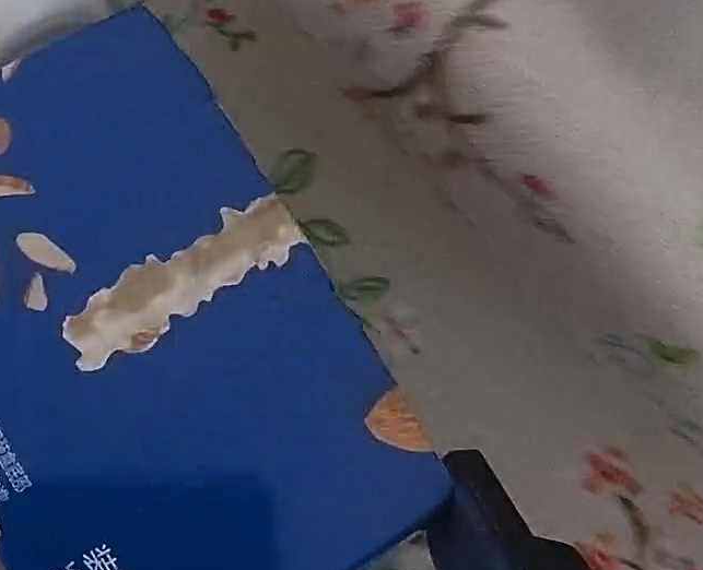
I want to know how far point x=28, y=483 is from the camera.
(a) 3.4 cm
(b) 5.3 cm
(c) 2.2 cm
(d) 8.3 cm
Answer: d
I want to know how far point x=391, y=176 is from the camera.
(a) 14.8 cm
(b) 10.3 cm
Answer: a
I want to know how far point x=563, y=404 is from the camera.
(a) 14.3 cm
(b) 23.1 cm
(c) 8.8 cm
Answer: a
I want to know how far point x=138, y=299 is from the camera.
(a) 14.8 cm
(b) 9.4 cm
Answer: b
I want to know how far point x=128, y=123 is from the camera.
(a) 6.7 cm
(b) 10.0 cm
(c) 4.5 cm
(d) 3.0 cm
Answer: b
